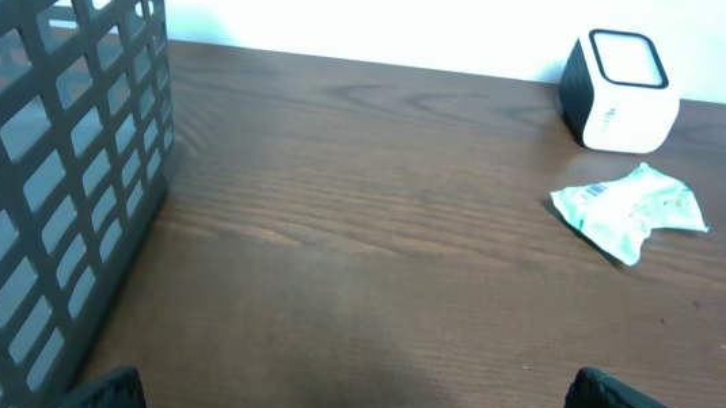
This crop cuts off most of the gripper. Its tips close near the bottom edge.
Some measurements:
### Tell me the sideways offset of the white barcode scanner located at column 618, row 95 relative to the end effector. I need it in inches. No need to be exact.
10 in right

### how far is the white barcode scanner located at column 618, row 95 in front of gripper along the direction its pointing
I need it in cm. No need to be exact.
36 cm

